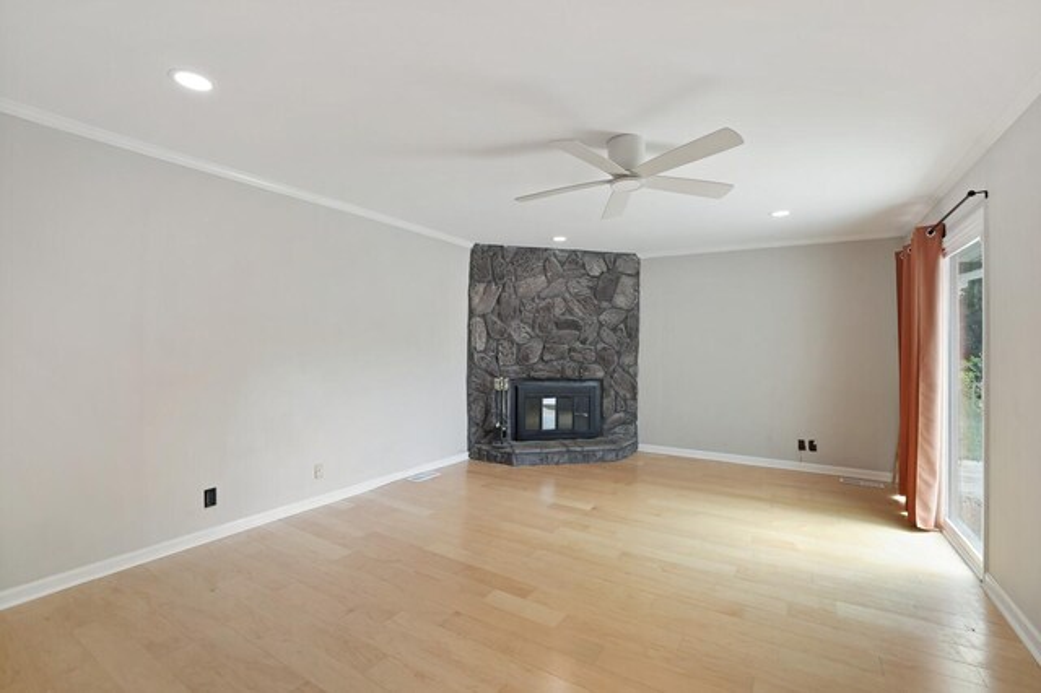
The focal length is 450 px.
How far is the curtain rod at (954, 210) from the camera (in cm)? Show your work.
Endpoints: (927, 231), (987, 190)
Real size ≈ 43.8 cm
Size in pixels = √((987 − 927)² + (231 − 190)²) = 73 px
Depth = focal length × real size / size in pixels = 450 × 43.8 / 73 = 270.0 cm
